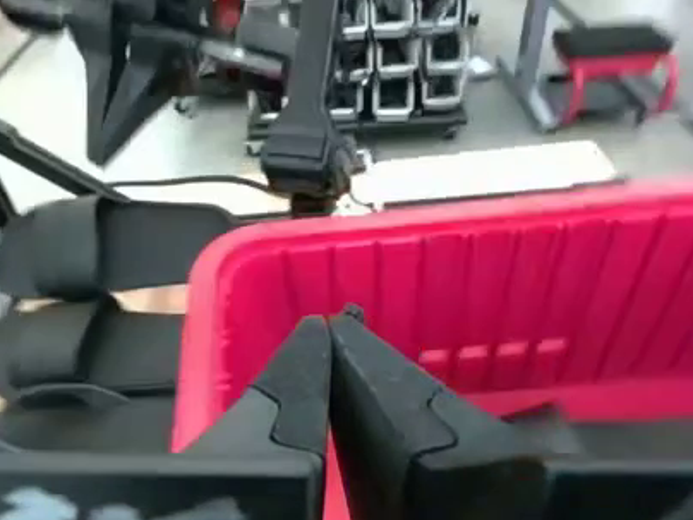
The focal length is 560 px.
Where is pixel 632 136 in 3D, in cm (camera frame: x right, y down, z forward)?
(115.9, -51.0, 244.8)

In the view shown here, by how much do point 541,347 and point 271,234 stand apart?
248 mm

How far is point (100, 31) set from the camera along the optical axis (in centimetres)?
27.5

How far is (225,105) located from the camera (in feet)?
8.90

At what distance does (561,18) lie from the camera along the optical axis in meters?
3.34

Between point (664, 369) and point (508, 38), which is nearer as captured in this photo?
point (664, 369)

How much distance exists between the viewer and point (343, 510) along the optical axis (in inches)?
17.24

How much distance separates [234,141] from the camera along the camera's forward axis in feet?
8.10

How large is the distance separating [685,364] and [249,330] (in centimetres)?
37.8

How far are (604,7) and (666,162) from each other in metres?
1.59

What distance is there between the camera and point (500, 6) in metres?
3.42

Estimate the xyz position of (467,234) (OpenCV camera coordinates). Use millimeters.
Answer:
(81, -18, 397)

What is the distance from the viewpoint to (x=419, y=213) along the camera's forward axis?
0.40 meters

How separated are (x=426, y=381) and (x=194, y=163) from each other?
7.896ft

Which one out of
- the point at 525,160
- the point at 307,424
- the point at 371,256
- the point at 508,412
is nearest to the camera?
the point at 307,424

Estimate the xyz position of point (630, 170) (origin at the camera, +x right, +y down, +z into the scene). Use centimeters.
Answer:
(107.3, -34.4, 228.4)

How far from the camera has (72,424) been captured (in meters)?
0.47

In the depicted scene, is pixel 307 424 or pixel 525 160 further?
pixel 525 160

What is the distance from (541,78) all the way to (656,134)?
55.4 centimetres

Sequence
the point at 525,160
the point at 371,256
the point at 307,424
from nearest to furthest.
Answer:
the point at 307,424
the point at 371,256
the point at 525,160

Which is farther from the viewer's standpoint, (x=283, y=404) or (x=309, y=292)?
(x=309, y=292)

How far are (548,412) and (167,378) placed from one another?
322mm

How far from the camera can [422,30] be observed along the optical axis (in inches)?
84.12
